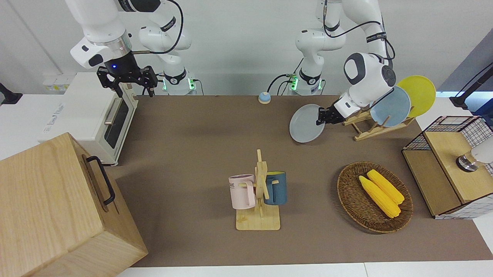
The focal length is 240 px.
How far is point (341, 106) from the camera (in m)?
0.836
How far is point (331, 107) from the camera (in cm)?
93.2
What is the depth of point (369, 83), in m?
0.769
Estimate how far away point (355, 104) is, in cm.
83.7
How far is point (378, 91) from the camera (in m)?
0.764
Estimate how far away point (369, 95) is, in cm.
78.6
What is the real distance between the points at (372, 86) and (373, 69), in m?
0.058
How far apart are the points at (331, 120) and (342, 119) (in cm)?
4.8
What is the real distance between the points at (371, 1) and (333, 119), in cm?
42.9
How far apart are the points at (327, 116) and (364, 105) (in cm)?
16.0
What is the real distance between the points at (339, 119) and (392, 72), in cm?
28.3
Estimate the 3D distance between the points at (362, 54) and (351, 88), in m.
0.115
